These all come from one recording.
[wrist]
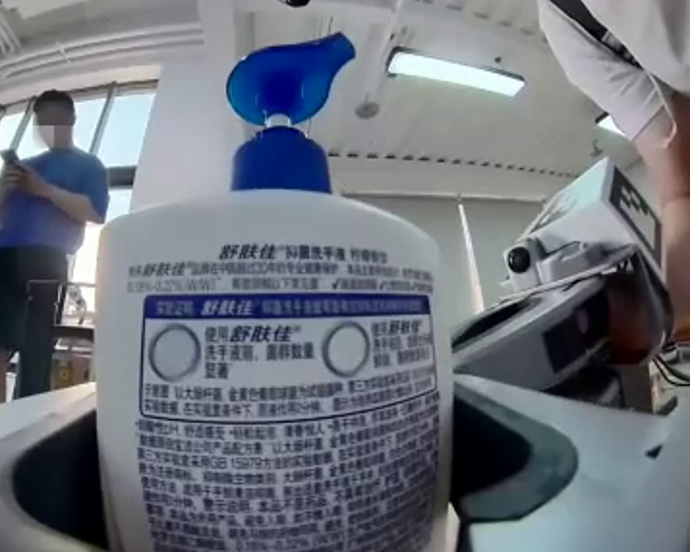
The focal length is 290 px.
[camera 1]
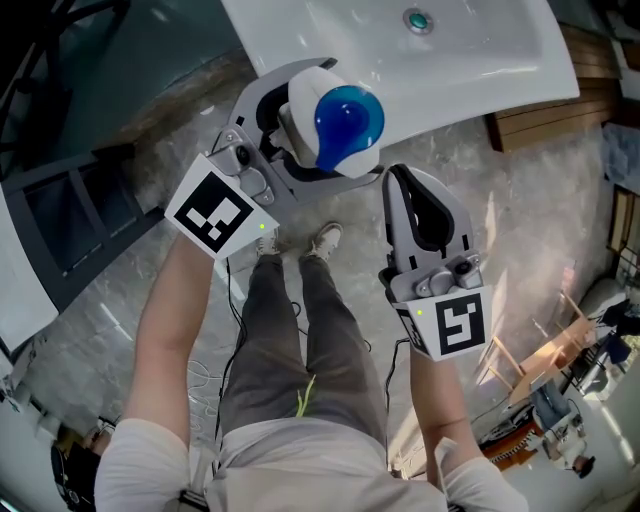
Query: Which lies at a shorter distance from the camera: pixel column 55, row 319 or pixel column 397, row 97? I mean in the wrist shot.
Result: pixel column 55, row 319
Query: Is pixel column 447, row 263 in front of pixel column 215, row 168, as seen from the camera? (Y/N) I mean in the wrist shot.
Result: N
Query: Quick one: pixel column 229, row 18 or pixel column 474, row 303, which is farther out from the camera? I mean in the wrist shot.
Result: pixel column 474, row 303
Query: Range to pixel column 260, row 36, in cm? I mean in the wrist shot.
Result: 171
